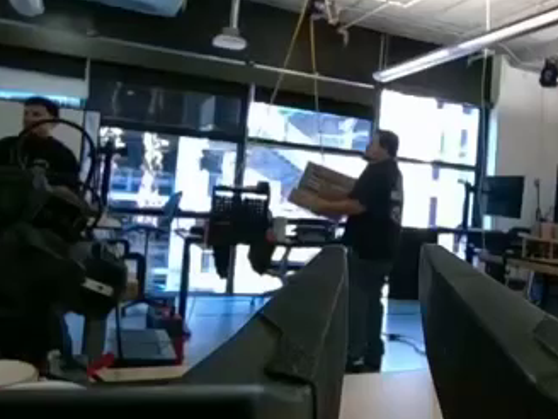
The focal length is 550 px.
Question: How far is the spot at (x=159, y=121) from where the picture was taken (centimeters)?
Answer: 482.2

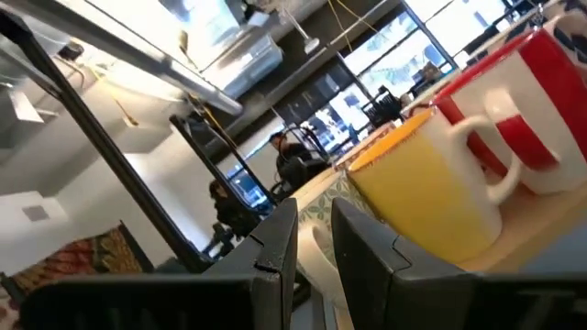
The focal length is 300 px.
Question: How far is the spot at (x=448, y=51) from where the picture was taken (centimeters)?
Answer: 409.1

